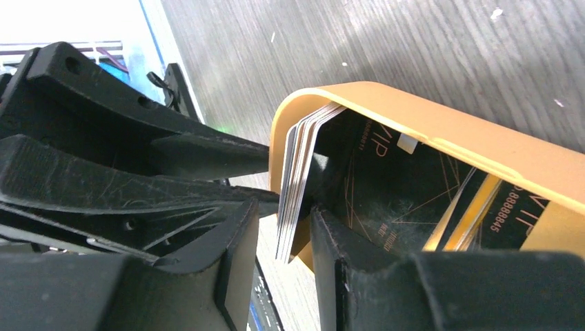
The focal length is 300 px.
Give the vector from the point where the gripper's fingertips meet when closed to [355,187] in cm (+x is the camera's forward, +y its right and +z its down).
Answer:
(0.5, 3.7, -0.9)

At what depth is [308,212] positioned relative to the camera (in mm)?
144

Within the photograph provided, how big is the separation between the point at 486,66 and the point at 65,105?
0.564 feet

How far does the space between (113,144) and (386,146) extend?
0.14 metres

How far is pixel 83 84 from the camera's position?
0.415 ft

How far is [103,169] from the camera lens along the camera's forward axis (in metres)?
0.12

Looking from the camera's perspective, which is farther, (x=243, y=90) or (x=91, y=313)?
(x=243, y=90)

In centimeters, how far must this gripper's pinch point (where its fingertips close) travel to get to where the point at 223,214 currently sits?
3.3

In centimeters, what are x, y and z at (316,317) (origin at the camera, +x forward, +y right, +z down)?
(26.4, 2.4, 13.2)

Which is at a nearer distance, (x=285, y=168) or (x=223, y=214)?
(x=285, y=168)

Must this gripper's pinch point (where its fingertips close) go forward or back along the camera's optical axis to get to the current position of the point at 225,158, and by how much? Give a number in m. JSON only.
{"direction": "forward", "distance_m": 0.019}

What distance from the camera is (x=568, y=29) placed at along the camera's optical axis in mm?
89

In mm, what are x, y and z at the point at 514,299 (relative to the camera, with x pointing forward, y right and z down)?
(31, 23, 14)

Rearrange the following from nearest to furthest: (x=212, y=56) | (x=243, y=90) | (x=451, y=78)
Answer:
1. (x=451, y=78)
2. (x=243, y=90)
3. (x=212, y=56)

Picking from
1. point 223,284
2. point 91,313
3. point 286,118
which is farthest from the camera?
point 286,118

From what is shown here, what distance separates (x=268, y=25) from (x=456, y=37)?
0.429ft

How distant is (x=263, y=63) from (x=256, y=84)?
0.02 metres

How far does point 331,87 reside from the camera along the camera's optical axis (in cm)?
12.8

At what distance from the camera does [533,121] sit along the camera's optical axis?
0.332ft

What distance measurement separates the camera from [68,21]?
0.52 metres

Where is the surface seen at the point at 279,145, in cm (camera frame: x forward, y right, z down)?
(15.9, -0.5, -1.3)

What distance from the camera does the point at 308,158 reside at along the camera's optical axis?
0.423 ft

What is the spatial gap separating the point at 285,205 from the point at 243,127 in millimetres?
152

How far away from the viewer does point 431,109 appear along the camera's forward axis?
112 mm

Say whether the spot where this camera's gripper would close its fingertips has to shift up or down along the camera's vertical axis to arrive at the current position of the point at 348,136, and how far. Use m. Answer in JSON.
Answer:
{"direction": "up", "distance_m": 0.034}

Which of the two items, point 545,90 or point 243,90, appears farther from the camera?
point 243,90

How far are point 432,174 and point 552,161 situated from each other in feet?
0.15
